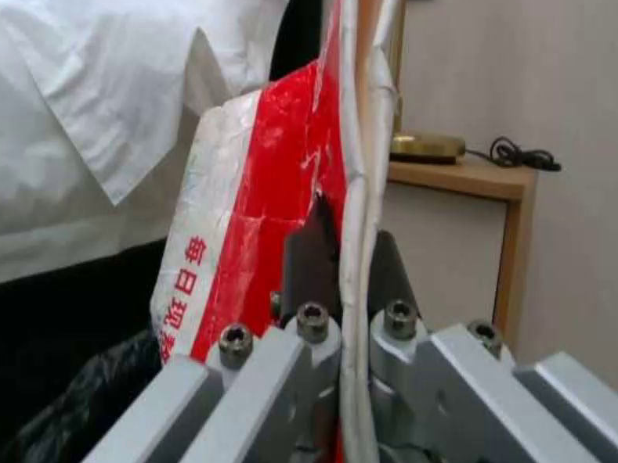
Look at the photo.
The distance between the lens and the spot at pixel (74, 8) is 40.9 centimeters.
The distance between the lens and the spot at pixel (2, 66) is 36.4 centimeters.
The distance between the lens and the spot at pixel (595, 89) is 68.1 centimeters.
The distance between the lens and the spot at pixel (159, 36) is 41.7 centimeters.
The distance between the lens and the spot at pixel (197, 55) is 43.5 centimeters.
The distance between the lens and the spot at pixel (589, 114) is 68.8 centimeters.
